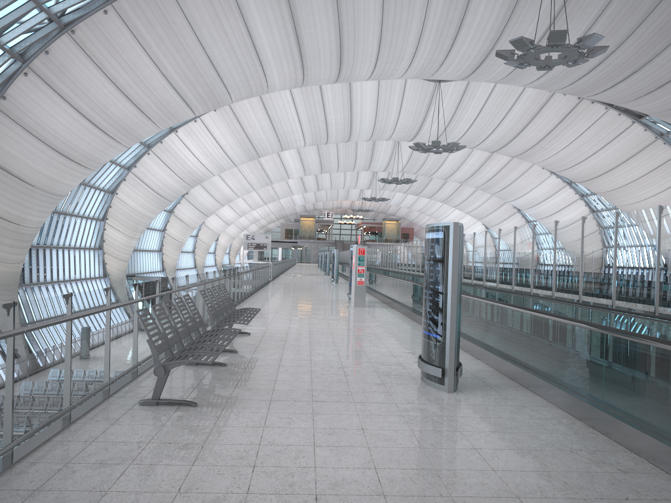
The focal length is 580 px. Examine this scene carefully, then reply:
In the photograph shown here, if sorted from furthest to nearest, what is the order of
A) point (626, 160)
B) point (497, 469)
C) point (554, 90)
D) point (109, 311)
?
point (626, 160) → point (554, 90) → point (109, 311) → point (497, 469)

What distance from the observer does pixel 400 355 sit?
8.73 metres

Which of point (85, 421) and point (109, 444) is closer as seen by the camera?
point (109, 444)

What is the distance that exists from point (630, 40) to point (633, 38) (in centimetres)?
18

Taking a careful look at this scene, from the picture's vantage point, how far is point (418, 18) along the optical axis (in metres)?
26.5

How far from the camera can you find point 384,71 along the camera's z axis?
31.8 m

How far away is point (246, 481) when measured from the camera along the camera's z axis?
3704 mm

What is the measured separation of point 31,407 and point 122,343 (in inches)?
82.8

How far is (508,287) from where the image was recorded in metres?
12.2

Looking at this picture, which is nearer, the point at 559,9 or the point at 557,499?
the point at 557,499

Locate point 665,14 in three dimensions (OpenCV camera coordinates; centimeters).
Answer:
(1464, -1051, 2578)

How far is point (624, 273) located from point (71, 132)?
2597 cm

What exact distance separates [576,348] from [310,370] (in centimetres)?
320

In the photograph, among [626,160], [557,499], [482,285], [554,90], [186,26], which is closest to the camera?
[557,499]

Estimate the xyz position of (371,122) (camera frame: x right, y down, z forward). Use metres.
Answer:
(2.88, -10.24, 45.97)

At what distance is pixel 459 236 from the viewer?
6.45 m

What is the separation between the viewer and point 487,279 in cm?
1358

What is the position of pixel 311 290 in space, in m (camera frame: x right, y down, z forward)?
(-1.02, 1.67, 24.83)

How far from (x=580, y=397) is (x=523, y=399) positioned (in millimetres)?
786

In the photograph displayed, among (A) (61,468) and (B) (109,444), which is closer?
(A) (61,468)

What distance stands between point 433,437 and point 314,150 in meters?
58.4

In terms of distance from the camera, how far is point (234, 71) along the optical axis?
28.3 metres

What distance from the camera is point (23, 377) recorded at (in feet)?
13.7
